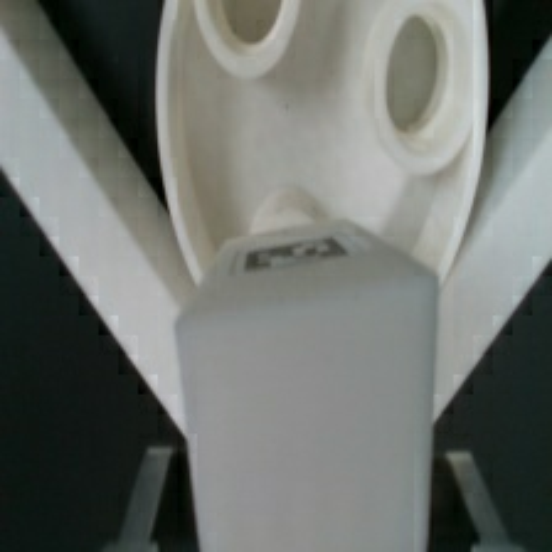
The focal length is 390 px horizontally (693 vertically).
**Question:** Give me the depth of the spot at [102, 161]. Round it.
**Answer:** 13 centimetres from the camera.

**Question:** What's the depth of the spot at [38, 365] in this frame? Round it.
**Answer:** 17 centimetres from the camera.

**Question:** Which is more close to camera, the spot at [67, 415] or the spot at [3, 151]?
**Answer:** The spot at [3, 151] is closest.

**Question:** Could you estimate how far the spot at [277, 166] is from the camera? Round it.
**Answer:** That's 14 centimetres.

